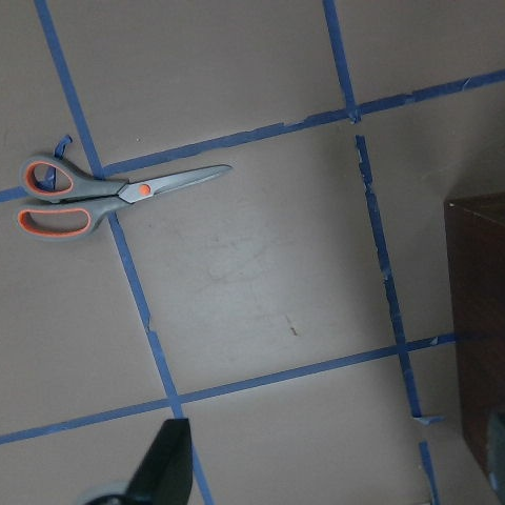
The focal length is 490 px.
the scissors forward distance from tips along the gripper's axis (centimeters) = 30.1
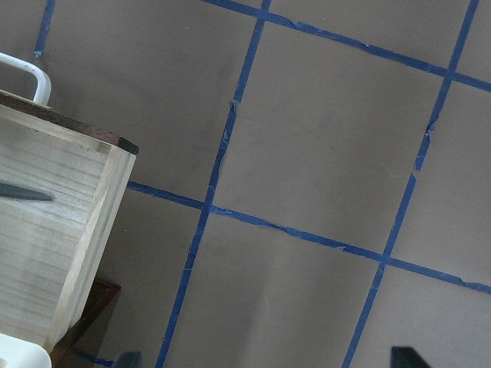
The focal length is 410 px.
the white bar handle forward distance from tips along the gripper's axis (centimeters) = 20.9
